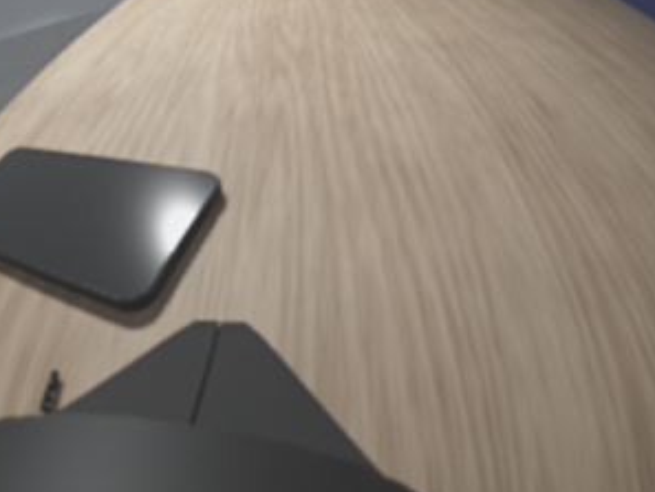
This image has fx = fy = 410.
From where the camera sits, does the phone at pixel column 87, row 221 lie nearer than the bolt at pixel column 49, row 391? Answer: No
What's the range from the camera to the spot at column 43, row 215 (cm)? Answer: It's roughly 15.9 cm from the lens.
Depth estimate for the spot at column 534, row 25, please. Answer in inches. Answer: About 14.1 in.
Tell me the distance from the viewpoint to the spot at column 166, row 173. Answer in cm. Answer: Looks like 17.7 cm.
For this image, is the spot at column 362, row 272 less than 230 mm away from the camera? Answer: Yes
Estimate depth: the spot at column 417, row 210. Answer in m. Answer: Estimated at 0.173 m.
